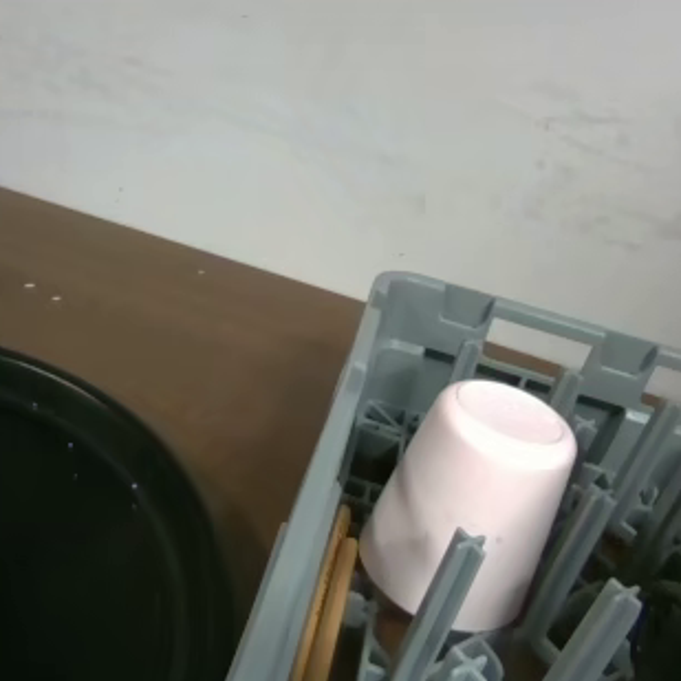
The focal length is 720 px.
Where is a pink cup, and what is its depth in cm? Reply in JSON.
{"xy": [477, 479], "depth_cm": 26.9}
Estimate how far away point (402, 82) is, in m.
0.553
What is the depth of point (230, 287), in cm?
60.3
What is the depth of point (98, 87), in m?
0.627
